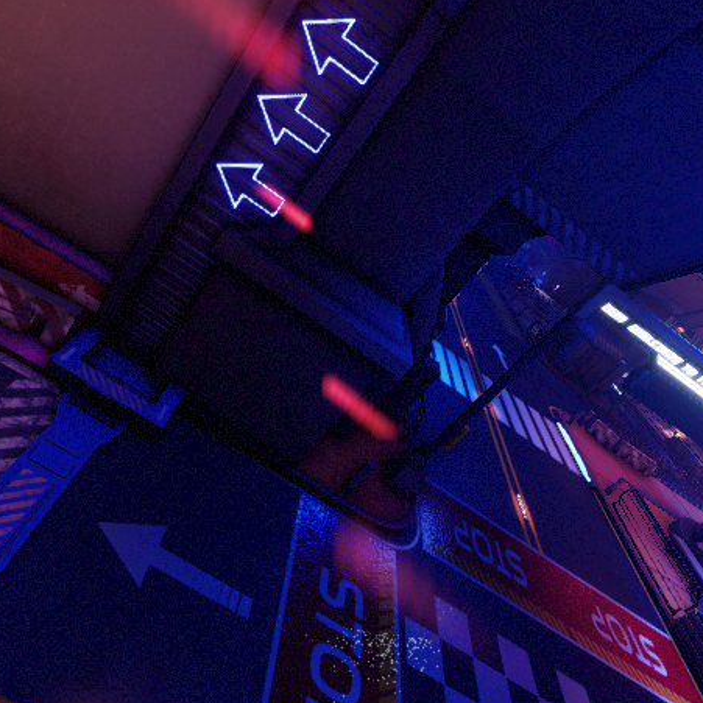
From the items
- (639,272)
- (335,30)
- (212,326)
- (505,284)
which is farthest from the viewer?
(505,284)

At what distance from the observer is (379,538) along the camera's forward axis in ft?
40.4

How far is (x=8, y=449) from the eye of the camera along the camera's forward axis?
26.1ft

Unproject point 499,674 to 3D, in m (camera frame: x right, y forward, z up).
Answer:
(3.09, 11.81, -6.76)

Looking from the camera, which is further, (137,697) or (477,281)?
(477,281)

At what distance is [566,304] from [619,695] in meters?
56.1

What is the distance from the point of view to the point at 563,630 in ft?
47.6

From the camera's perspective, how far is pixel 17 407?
8526 millimetres

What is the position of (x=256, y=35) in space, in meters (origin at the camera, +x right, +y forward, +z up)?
(-1.56, 7.51, 5.19)

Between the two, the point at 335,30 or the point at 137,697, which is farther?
the point at 335,30

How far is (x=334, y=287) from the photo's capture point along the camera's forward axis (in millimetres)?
9648

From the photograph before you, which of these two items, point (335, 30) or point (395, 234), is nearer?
point (335, 30)

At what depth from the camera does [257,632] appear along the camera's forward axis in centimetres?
875

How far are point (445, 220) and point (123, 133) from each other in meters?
6.44

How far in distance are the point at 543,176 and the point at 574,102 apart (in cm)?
314

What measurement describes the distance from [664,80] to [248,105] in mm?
6916

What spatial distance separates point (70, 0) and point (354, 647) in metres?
12.7

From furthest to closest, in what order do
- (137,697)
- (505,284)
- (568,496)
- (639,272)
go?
(505,284), (568,496), (639,272), (137,697)

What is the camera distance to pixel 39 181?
9.51m

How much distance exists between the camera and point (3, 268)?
356 inches

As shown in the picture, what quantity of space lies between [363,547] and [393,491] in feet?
7.09

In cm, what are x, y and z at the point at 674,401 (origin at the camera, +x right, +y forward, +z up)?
(737, 1227, -104)

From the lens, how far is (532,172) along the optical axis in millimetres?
10887
